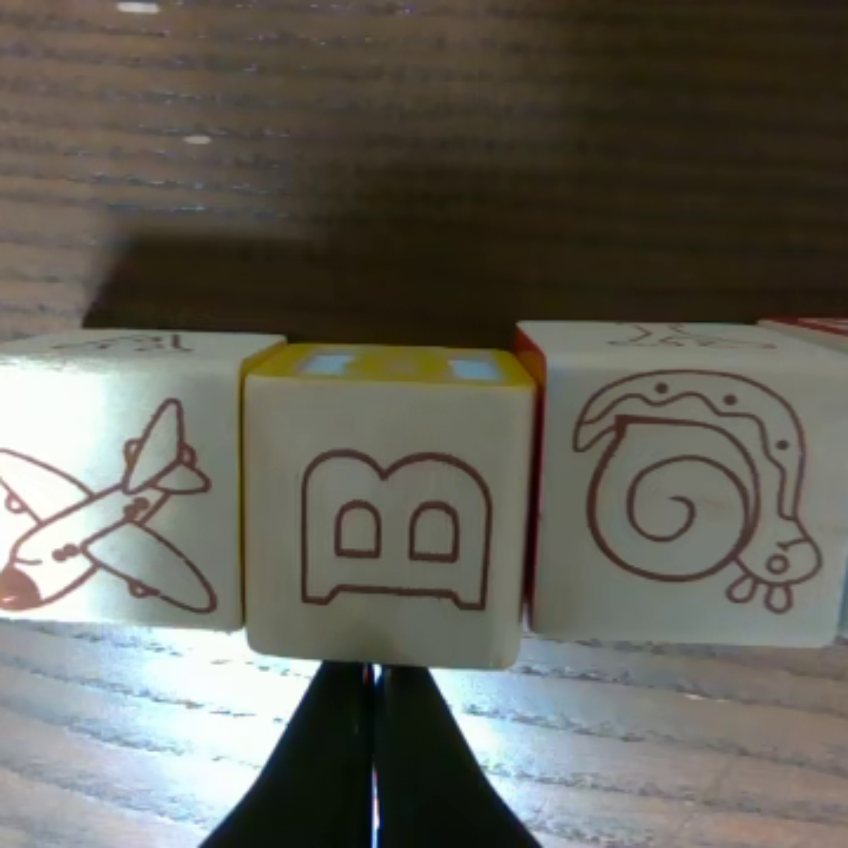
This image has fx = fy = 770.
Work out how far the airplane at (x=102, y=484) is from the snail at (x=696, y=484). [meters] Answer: 0.059 m.
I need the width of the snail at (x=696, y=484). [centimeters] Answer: 2.0 cm.
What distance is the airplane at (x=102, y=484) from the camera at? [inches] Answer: 3.1 in.
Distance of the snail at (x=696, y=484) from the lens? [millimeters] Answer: 73 mm.
